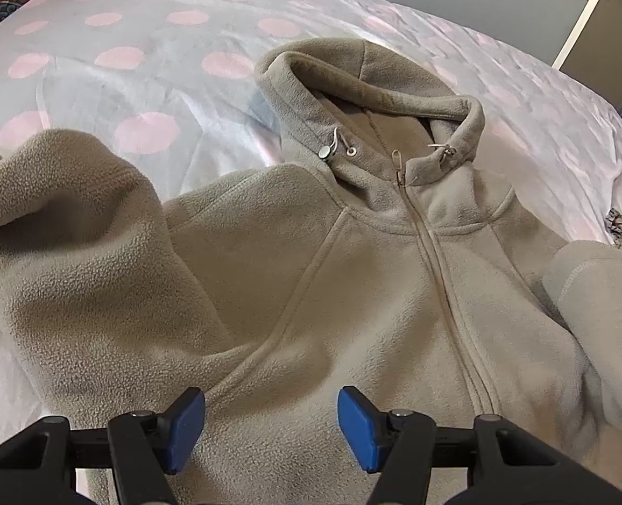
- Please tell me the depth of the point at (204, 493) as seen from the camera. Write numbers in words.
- twenty-one centimetres
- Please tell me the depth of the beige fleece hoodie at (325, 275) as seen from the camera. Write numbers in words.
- thirty-two centimetres
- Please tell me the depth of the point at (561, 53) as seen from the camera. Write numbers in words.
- one hundred forty-five centimetres
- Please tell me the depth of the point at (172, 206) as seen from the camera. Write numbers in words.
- thirty-two centimetres
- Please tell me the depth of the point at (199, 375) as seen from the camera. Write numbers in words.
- twenty-two centimetres
